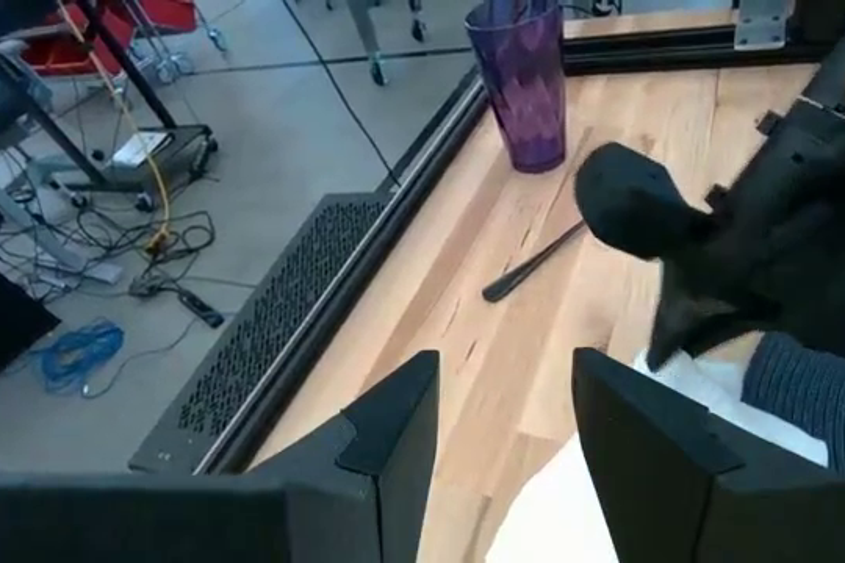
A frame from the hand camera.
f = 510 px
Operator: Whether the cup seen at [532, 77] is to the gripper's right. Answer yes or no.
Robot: Yes
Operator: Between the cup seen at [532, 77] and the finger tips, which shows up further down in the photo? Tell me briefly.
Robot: In the photo, the finger tips appear further down.
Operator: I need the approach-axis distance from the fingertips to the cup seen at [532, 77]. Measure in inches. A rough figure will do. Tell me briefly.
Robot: Close to 15 inches.
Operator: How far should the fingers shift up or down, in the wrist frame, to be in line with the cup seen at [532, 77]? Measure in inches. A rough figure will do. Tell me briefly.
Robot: 3 inches up in the tool frame.
